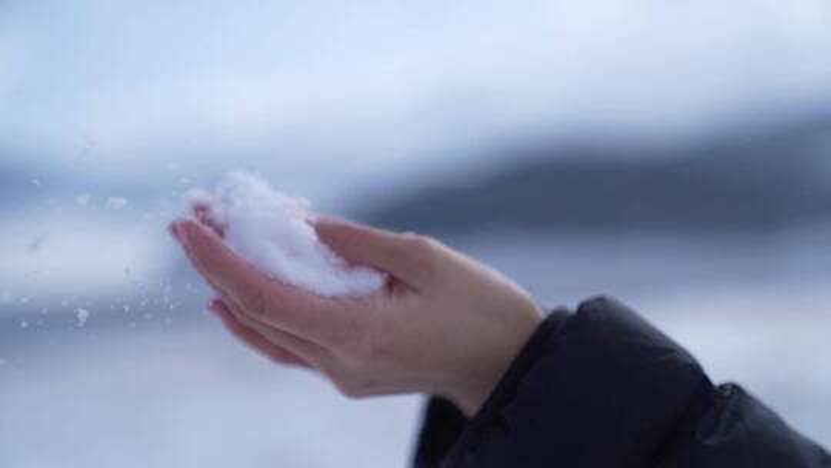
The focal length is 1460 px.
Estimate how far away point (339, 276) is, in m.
0.631
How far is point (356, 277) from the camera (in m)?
0.633
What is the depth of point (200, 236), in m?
0.595
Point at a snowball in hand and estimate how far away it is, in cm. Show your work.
Location: (280, 237)
Endpoints: (197, 190), (368, 294)
Span in the image = √((368 - 197)² + (294 - 190)²) = 200 px
True span ≈ 9.0 cm
Distance = focal length × true span / span in the image = 1460 × 9.0 / 200 = 65.7 cm
